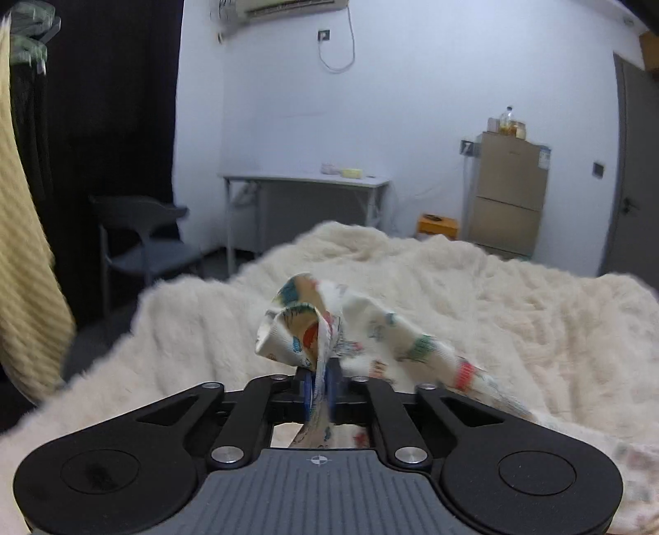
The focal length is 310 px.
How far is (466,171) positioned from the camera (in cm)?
152.3

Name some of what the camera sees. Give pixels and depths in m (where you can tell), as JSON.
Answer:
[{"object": "grey table", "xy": [305, 181]}, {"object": "blanket", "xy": [494, 288], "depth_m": 0.724}, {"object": "tan fridge", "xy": [507, 194], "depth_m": 1.179}, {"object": "grey chair", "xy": [150, 242]}, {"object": "garment", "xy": [371, 329]}, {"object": "orange box", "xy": [437, 226]}]

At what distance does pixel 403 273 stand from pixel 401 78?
147.2cm

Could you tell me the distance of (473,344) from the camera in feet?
1.499

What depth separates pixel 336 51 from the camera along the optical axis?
1530mm

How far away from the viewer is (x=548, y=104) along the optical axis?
1.140 m

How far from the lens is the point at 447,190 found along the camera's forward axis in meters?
1.612

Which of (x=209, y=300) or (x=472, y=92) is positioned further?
(x=472, y=92)

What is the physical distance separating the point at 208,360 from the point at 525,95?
6.497 ft

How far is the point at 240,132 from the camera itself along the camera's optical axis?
1905mm

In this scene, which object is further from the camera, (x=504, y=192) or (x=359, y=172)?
(x=359, y=172)

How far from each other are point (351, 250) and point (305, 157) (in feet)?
4.130

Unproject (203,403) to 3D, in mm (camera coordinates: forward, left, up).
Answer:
(78, 32, -32)

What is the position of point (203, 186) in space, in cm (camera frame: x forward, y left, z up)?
(182.8, 73.2, 67.1)

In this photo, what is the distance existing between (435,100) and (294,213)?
116.1 centimetres

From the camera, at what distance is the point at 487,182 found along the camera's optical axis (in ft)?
3.917

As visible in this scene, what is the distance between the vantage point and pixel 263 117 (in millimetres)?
1889

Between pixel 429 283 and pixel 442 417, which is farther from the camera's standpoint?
pixel 429 283
